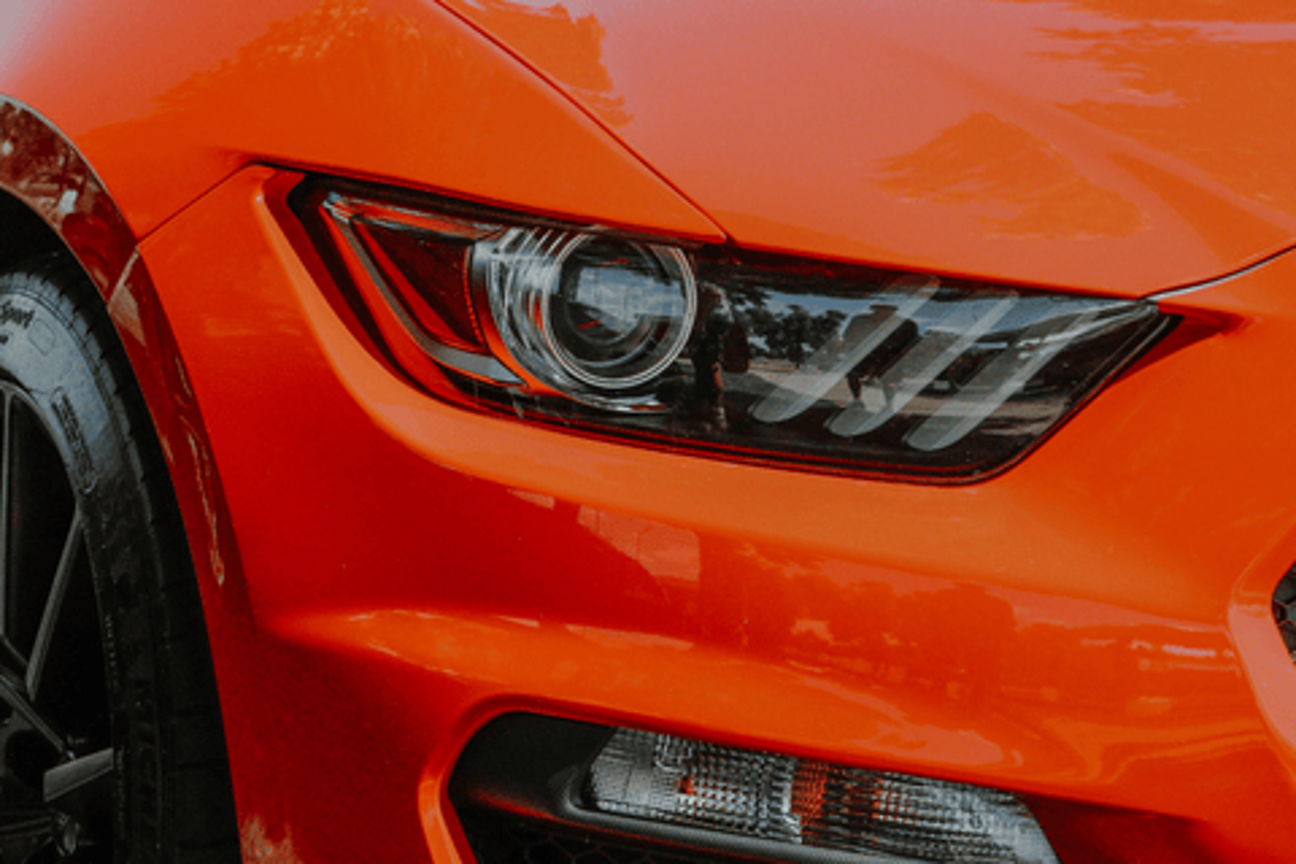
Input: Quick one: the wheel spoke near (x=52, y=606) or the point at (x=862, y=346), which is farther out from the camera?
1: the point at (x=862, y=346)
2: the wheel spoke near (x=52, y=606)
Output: 2
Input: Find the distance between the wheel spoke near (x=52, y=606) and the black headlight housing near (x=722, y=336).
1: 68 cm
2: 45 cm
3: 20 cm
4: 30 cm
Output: 1
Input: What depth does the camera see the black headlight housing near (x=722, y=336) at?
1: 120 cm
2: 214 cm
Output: 1
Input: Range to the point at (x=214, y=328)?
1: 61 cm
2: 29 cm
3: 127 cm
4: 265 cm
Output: 3
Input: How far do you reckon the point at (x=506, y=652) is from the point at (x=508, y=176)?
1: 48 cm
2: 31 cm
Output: 2
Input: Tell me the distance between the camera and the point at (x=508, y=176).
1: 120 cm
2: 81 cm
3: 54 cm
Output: 1
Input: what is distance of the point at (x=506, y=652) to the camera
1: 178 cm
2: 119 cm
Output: 2
